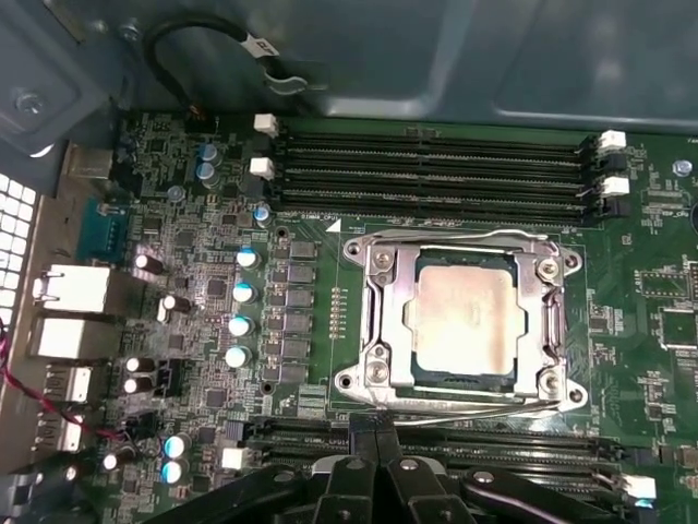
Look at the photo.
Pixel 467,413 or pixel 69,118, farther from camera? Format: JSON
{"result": "pixel 467,413"}
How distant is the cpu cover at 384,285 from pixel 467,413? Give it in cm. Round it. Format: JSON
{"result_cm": 6}
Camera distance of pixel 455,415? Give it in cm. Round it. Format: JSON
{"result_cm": 17}
